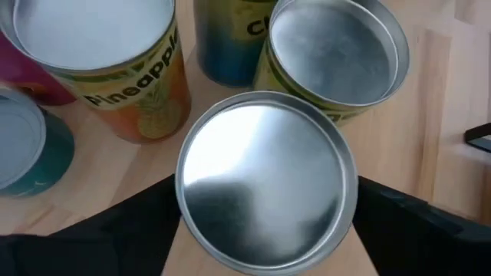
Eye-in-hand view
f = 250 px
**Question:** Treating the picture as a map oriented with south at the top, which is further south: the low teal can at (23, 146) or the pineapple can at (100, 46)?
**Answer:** the pineapple can

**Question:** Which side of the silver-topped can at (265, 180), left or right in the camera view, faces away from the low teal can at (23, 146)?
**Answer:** right

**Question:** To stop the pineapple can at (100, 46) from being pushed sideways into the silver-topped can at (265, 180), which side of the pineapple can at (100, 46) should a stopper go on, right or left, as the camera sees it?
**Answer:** right

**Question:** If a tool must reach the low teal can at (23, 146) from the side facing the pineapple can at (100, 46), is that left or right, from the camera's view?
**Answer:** right

